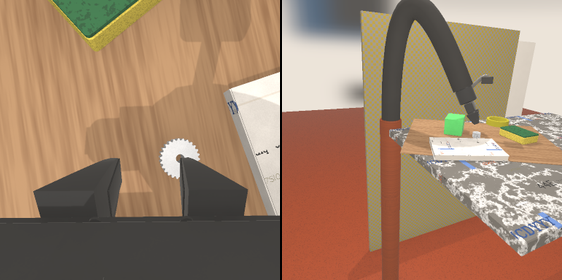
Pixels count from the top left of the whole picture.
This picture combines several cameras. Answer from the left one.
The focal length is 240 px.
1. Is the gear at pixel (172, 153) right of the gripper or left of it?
right
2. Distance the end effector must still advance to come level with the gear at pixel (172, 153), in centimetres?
about 3.1 centimetres
